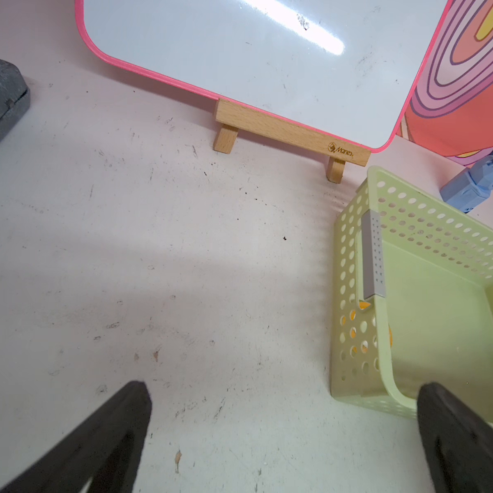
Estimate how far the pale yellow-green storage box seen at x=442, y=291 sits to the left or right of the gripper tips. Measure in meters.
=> 0.210 to the right
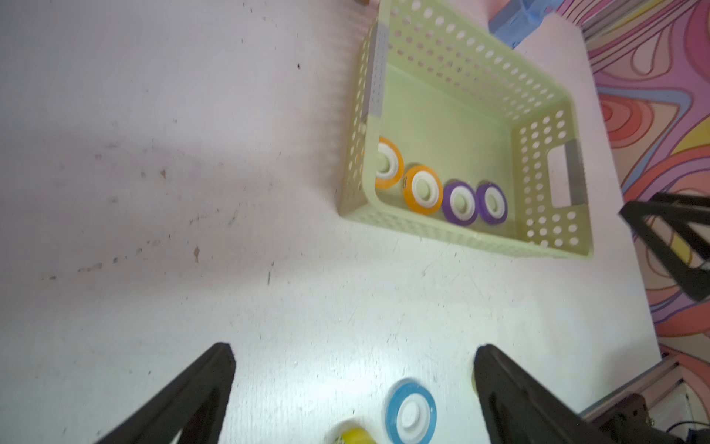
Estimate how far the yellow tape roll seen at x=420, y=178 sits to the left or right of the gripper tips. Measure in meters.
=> 0.075 to the right
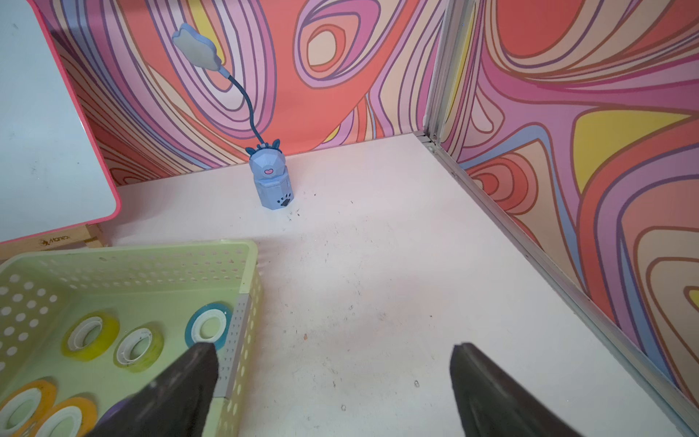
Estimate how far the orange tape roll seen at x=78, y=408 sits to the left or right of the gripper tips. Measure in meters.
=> 0.267 to the left
